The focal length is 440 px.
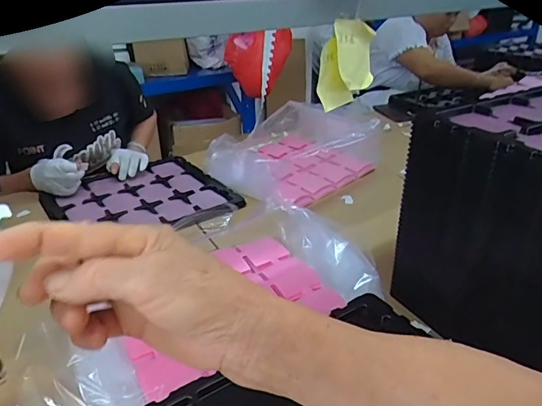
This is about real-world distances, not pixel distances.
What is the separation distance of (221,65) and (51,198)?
103.4 cm

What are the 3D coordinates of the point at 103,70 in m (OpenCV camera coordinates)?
(-0.358, -0.283, 0.941)

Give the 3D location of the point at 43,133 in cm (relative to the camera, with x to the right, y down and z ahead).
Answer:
(-48.7, -14.9, 94.4)

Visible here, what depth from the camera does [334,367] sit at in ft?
0.81

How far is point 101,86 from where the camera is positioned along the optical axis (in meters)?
0.96

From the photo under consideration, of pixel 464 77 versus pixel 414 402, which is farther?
pixel 464 77

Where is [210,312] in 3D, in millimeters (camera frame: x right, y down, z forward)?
(-31, 57, 229)

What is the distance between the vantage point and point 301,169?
38.68 inches

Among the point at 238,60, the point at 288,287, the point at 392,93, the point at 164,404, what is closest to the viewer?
the point at 164,404

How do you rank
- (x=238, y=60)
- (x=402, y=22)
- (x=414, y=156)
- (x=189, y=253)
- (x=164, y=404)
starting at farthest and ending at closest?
(x=238, y=60), (x=402, y=22), (x=414, y=156), (x=164, y=404), (x=189, y=253)

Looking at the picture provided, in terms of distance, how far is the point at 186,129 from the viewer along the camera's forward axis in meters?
1.93

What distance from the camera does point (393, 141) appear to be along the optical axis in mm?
1038

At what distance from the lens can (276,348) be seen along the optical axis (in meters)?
0.24

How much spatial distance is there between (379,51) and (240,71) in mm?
633

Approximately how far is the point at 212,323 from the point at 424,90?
106.6 centimetres

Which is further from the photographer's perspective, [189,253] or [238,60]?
[238,60]

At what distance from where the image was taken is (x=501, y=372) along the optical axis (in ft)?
0.91

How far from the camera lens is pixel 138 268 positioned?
0.734ft

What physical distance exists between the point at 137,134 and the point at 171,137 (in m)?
0.77

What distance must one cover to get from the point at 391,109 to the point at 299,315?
1.01 meters

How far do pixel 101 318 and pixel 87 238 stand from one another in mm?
65

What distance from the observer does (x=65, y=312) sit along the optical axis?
0.779 ft

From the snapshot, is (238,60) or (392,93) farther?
(238,60)
